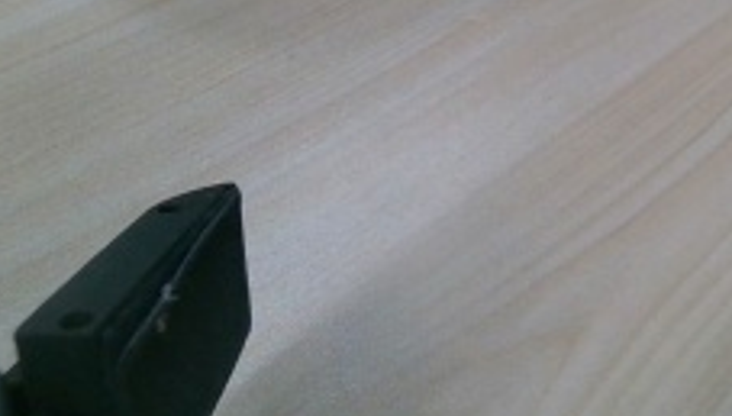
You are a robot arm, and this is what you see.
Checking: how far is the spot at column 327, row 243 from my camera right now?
6 inches
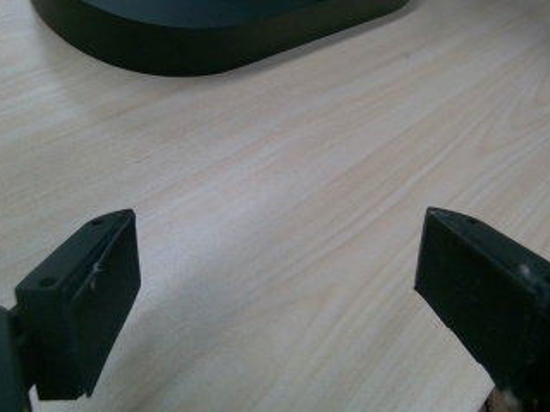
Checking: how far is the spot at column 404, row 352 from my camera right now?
6 inches
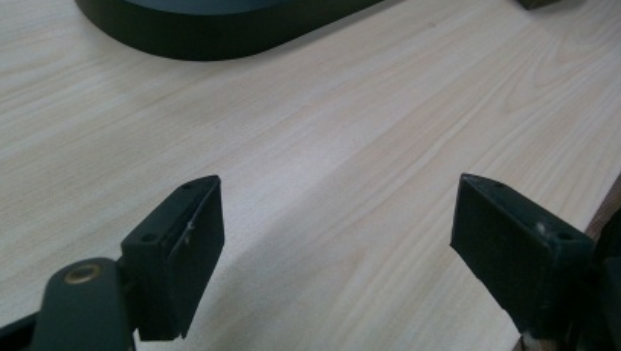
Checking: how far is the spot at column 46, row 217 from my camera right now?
5 inches
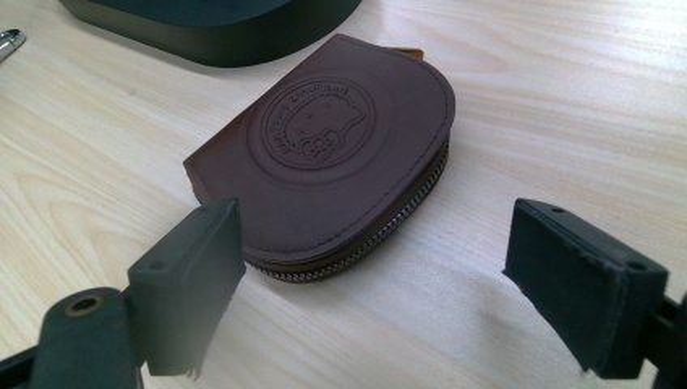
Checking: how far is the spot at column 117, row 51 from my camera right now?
10 inches
